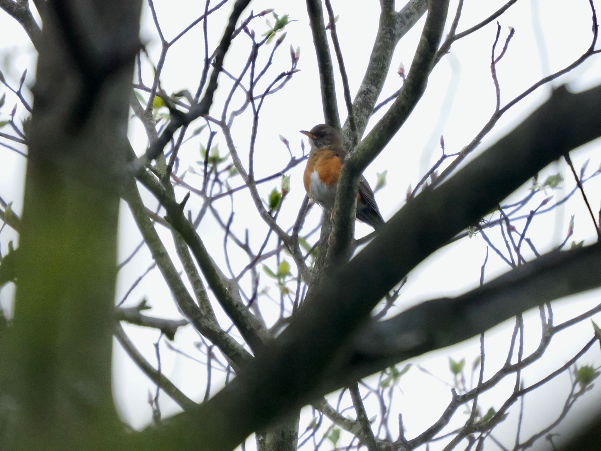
The scene depth at the bird is 155 cm.
The spot at (389, 236) lies at roughly 71 cm from the camera.
From the lens, the spot at (121, 63) is about 75 cm away.
A straight line from the bird at (330, 173) to the spot at (389, 236) would be 84 cm long.
Straight-line distance, the spot at (116, 64) to the spot at (251, 380): 28 cm.
The spot at (251, 380) lies at roughly 71 cm from the camera.
